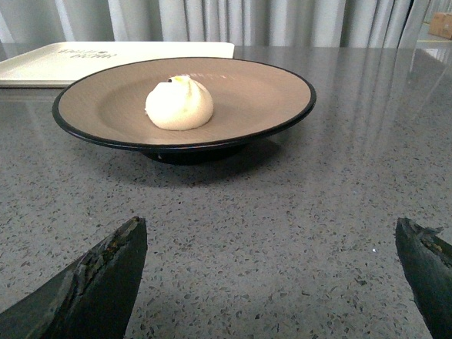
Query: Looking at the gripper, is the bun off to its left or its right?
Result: left
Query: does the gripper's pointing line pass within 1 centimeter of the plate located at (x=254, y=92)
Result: no
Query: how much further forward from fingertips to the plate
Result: around 23.9 centimeters
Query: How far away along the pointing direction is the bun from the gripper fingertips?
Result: around 15.7 centimeters
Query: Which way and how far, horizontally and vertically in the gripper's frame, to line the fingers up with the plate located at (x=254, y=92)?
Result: 0.7 centimeters to the right, then 3.2 centimeters down
